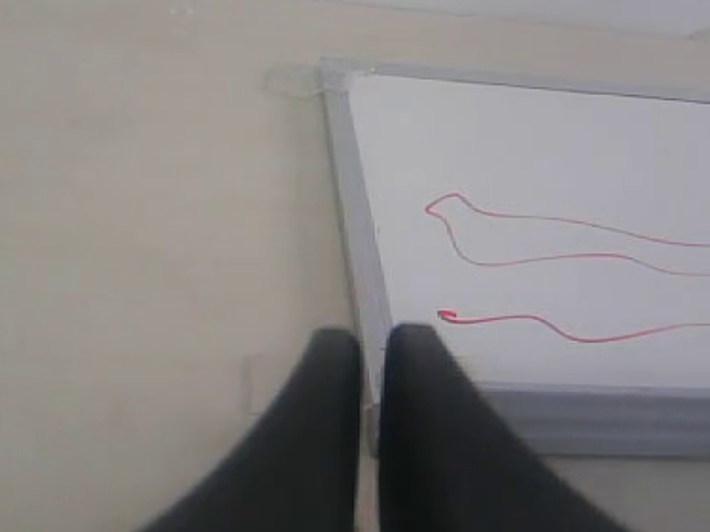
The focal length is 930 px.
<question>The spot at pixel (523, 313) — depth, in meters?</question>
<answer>0.404 m</answer>
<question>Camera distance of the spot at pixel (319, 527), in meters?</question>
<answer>0.073 m</answer>
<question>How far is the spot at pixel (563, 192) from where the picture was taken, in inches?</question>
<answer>19.1 in</answer>
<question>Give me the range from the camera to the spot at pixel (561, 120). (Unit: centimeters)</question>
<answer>55.3 cm</answer>
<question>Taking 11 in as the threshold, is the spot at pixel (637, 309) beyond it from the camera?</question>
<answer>yep</answer>
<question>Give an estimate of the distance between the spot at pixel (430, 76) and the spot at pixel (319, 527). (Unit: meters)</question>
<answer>0.524 m</answer>
